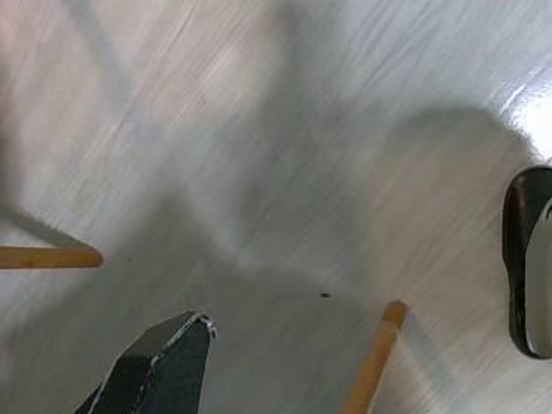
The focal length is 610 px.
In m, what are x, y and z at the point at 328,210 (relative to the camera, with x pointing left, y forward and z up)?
(-0.056, 0.644, -0.005)

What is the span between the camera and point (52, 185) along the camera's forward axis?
747 mm

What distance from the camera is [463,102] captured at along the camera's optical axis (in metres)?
0.596

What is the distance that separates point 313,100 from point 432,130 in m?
0.124

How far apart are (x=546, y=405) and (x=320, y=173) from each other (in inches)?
13.61

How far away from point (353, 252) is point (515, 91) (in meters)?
0.231

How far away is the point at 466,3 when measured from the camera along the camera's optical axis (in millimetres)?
578

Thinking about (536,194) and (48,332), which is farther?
(48,332)

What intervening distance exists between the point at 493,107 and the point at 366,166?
0.454 ft

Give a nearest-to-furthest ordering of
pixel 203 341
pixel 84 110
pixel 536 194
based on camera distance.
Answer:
pixel 203 341, pixel 536 194, pixel 84 110

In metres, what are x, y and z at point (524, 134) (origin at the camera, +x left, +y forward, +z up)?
(-0.245, 0.581, 0.072)

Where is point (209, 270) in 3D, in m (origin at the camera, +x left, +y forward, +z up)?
(0.074, 0.704, -0.073)

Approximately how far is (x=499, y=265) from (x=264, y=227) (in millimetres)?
254

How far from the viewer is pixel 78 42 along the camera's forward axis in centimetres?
68.8

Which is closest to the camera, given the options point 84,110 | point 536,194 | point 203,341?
point 203,341

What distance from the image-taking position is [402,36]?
23.43 inches

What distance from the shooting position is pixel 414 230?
2.045ft

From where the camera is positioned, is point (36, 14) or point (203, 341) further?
point (36, 14)

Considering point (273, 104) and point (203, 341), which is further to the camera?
point (273, 104)

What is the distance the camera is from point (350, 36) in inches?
23.87

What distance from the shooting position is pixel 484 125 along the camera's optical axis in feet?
1.950

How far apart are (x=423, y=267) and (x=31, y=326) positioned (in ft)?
1.671

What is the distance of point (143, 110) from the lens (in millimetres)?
687
